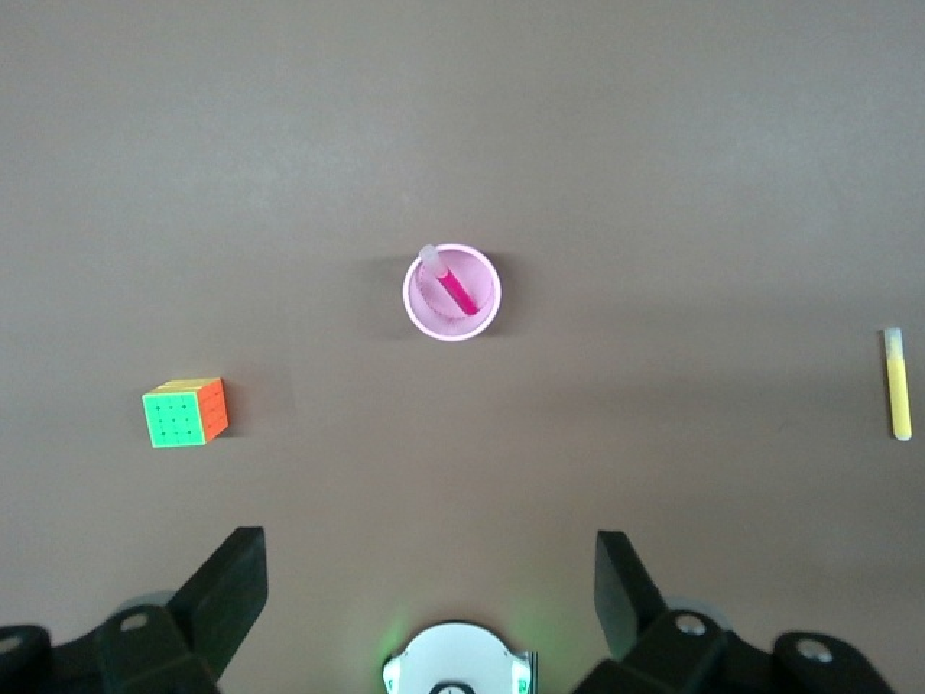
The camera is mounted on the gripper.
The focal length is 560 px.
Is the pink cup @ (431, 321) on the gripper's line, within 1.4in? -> No.
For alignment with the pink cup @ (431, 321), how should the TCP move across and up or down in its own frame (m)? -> It's 0.026m left and 0.059m up.
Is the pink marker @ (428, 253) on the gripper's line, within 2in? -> No.
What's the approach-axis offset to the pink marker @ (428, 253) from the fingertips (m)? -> 0.347m or so.
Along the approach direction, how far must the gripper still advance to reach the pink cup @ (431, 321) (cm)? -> Close to 40.3cm.
